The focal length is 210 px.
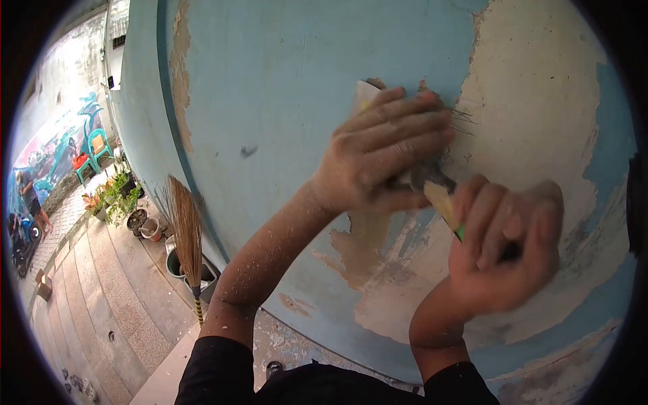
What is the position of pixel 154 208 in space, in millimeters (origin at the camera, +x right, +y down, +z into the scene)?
(-2213, 46, 1998)

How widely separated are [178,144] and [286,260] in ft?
1.799

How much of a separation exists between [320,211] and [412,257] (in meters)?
0.181

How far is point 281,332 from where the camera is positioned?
4.258ft

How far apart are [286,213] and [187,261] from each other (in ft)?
2.913

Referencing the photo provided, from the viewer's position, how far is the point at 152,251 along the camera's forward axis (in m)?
1.508

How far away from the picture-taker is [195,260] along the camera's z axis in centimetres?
82.5

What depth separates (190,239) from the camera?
2.491 feet

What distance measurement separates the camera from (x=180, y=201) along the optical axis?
2.341 feet

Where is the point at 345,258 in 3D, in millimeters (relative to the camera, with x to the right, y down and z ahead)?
(39, 105, 401)

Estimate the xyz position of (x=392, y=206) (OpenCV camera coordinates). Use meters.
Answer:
(0.062, 0.002, 0.187)

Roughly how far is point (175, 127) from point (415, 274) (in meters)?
0.722

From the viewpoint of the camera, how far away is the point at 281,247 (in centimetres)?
24.4

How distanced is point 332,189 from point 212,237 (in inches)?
33.32

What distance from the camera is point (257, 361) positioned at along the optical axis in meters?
1.124

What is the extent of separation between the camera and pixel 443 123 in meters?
0.142

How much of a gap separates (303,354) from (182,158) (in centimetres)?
141.7

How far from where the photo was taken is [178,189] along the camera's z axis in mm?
693
